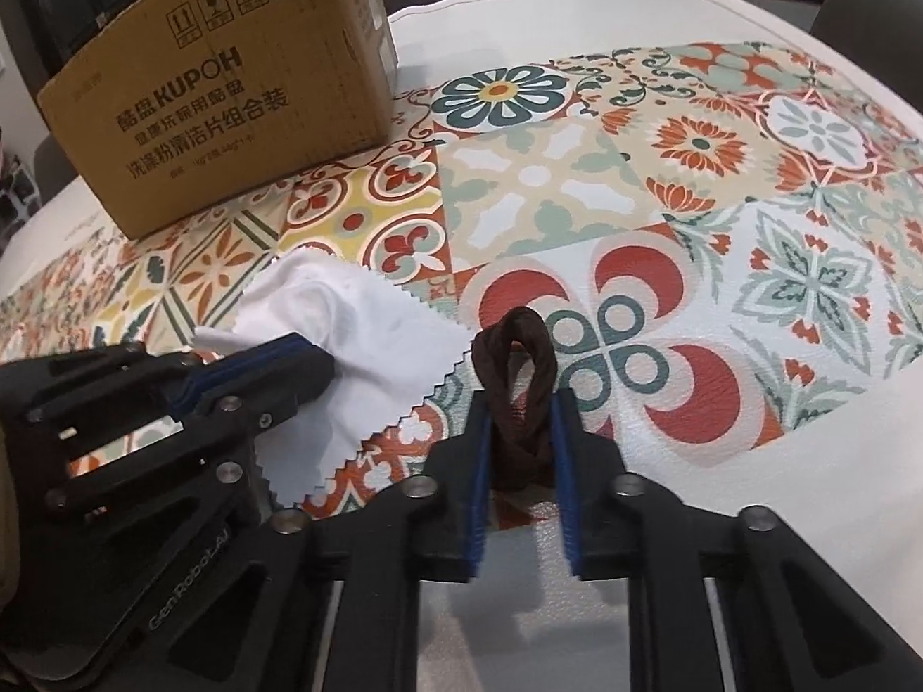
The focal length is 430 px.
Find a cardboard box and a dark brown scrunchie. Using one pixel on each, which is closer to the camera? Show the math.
Cardboard box: at (254, 69), depth ≈ 17.8 cm
Dark brown scrunchie: at (520, 447), depth ≈ 11.0 cm
Compare the depths: 11.0 < 17.8
Closer to the camera: dark brown scrunchie
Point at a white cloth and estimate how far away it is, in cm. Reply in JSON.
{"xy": [395, 349], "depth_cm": 15.0}
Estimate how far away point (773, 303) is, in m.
0.14
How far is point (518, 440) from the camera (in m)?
0.11
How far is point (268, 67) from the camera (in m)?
0.18
